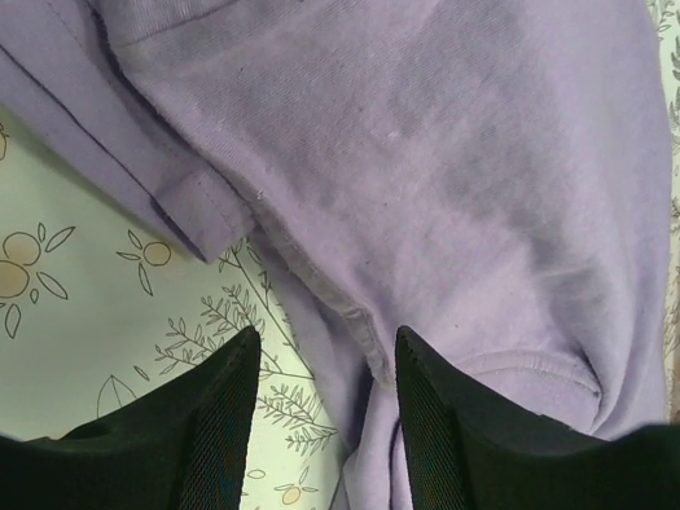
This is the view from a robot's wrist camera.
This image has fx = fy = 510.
(1) How far into the scene is the spot at pixel (x=390, y=1), counting from the camera?
Solution: 0.12 metres.
(2) Tell me the distance from the viewpoint to the spot at pixel (x=637, y=22).
Solution: 0.18 metres.
(3) Under 0.081 metres from the camera, the spot at pixel (x=153, y=212)?
Solution: No.
(4) How much distance separates the camera from the spot at pixel (x=481, y=328)?
Solution: 0.19 metres.
(5) depth of the spot at pixel (x=386, y=476)
Solution: 0.22 metres.
